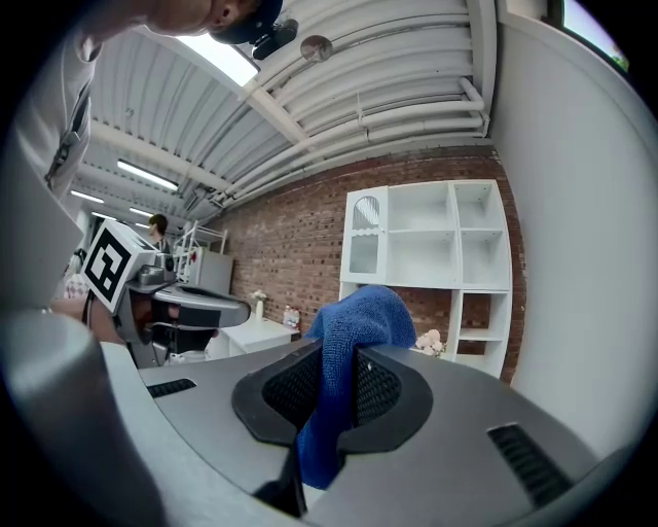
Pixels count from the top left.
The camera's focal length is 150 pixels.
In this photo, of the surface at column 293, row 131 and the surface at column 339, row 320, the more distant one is the surface at column 293, row 131.
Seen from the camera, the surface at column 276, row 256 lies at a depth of 1.80 m.
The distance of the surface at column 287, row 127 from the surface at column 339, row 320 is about 1.87 m.
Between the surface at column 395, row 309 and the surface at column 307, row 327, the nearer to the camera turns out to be the surface at column 395, row 309.
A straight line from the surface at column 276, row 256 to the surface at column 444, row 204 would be 1.77 m long.
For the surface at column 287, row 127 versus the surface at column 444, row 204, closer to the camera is the surface at column 444, row 204.
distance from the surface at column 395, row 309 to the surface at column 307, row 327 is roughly 1.46 m
